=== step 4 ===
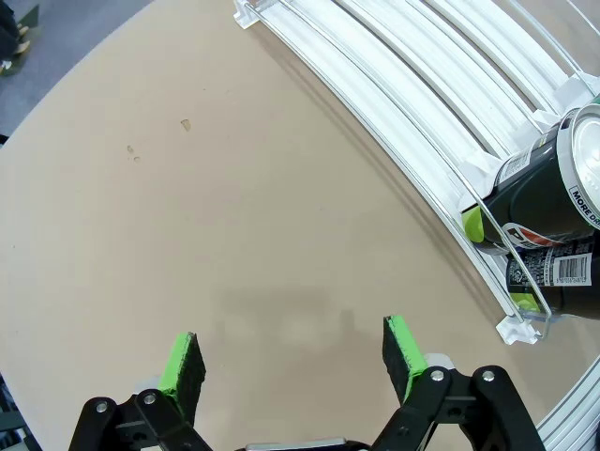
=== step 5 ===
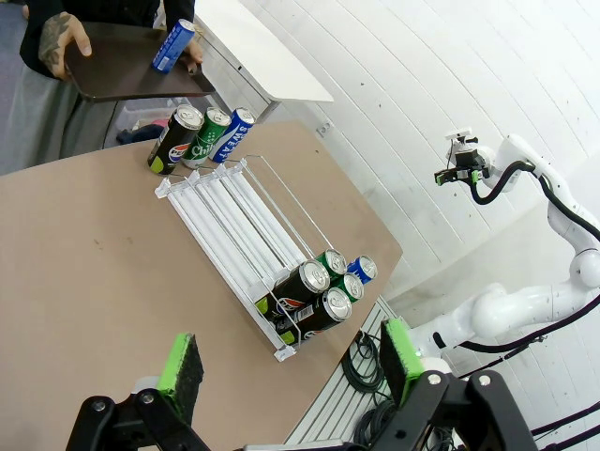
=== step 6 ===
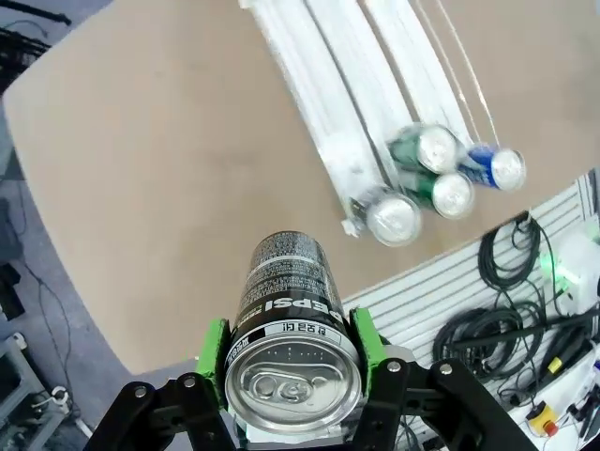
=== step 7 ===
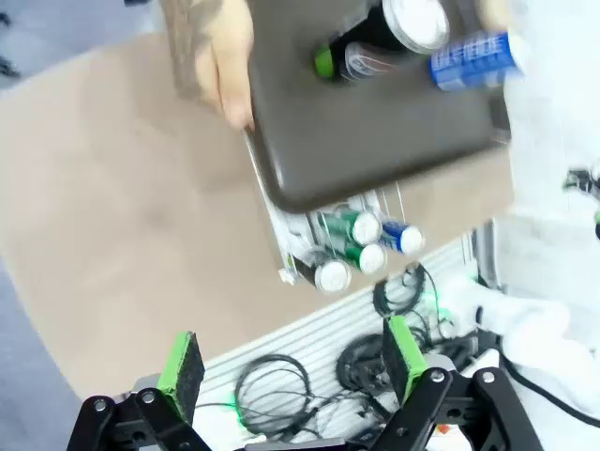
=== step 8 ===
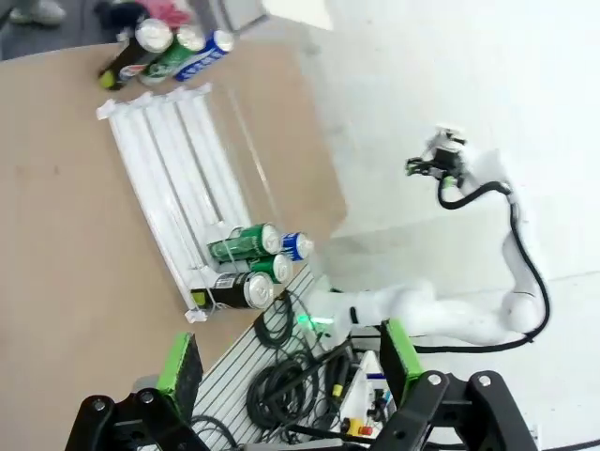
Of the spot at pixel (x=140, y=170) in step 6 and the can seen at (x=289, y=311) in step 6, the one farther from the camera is the spot at pixel (x=140, y=170) in step 6.
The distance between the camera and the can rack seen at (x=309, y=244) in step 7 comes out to 57.0 cm.
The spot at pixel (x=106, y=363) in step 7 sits 52.8 cm from the camera.
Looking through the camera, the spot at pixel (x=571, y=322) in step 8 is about 167.0 cm away.
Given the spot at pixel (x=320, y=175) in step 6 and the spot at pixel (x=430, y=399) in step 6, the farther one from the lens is the spot at pixel (x=320, y=175) in step 6.
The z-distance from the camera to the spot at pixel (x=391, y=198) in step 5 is 207.9 cm.
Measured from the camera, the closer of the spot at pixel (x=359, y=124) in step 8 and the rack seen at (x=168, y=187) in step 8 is the rack seen at (x=168, y=187) in step 8.
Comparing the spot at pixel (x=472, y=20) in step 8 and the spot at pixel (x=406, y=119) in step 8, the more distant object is the spot at pixel (x=406, y=119) in step 8.
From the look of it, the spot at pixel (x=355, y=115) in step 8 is 191.9 cm from the camera.
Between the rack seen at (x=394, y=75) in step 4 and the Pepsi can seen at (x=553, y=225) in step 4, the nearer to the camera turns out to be the Pepsi can.
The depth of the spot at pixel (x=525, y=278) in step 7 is 189.4 cm.
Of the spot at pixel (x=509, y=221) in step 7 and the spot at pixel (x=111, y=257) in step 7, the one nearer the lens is the spot at pixel (x=111, y=257) in step 7.
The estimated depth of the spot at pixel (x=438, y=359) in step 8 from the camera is 225.8 cm.
